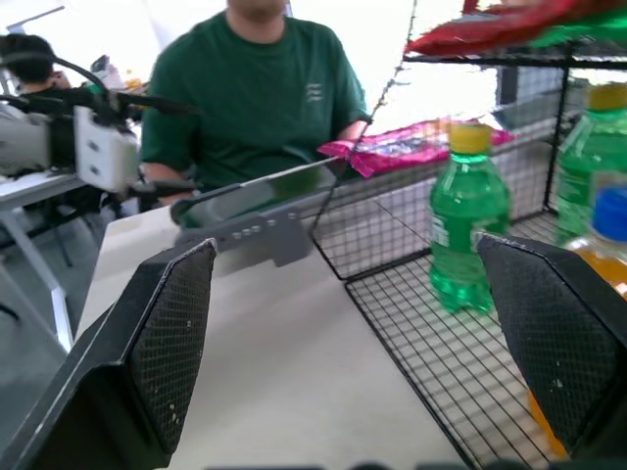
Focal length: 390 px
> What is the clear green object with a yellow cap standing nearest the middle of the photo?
A plastic bottle
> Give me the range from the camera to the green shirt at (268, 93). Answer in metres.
0.823 metres
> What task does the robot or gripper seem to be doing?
It seems to be reaching toward a wire rack to pick up or place a drink or snack.
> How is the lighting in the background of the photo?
Very bright and overexposed
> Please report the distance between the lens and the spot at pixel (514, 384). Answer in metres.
0.266 metres
